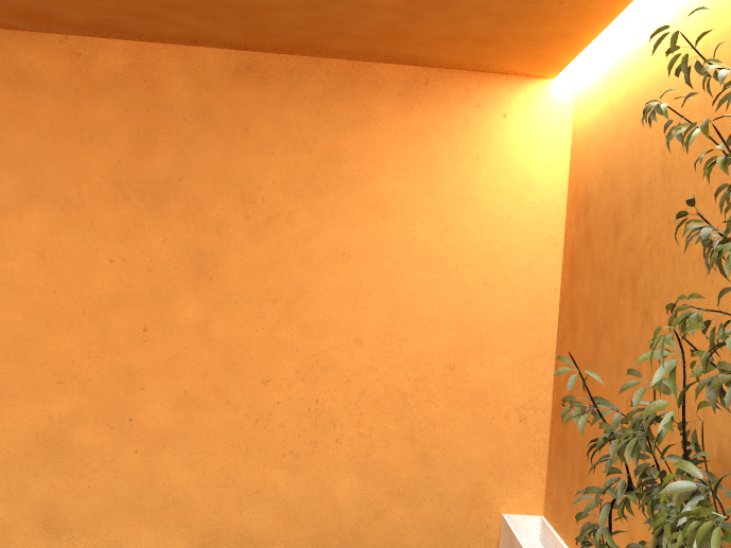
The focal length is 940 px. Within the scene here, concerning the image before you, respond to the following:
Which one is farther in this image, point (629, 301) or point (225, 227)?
point (225, 227)

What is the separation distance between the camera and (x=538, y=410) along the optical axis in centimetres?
553

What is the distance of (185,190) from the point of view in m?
5.52

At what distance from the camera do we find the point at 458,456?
552cm

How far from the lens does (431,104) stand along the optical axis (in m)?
5.53

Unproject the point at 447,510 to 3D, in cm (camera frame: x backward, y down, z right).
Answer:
(-552, 140, 48)

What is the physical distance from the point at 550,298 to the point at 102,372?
264 centimetres

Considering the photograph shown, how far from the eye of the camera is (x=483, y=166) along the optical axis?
553 centimetres

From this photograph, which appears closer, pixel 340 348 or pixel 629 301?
pixel 629 301

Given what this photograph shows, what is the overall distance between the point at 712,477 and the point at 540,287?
3.15 meters

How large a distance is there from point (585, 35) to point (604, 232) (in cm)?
97

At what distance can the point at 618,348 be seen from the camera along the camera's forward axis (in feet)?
13.9

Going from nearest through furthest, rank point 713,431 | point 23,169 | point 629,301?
point 713,431 → point 629,301 → point 23,169

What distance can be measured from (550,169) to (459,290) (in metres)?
0.90

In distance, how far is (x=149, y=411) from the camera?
5.51 m

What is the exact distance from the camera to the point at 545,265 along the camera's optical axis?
218 inches

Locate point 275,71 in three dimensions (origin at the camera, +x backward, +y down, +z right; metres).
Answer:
(-5.52, -1.17, -0.52)

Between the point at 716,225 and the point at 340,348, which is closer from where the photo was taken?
the point at 716,225

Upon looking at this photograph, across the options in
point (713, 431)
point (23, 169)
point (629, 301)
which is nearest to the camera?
point (713, 431)

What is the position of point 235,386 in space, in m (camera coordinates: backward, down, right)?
(-5.51, 0.65, -0.76)

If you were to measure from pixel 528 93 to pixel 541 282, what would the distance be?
3.67 feet

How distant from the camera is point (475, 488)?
218 inches

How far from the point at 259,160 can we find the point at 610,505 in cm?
339
